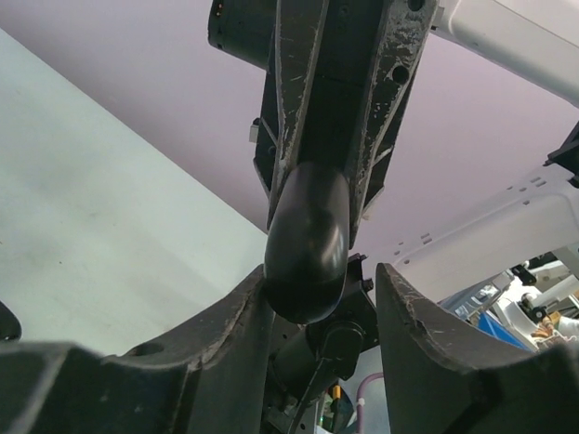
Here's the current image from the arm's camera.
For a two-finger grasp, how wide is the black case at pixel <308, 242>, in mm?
The estimated width of the black case at pixel <308, 242> is 25 millimetres.
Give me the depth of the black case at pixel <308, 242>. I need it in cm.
The estimated depth of the black case at pixel <308, 242> from the camera is 11.7 centimetres.
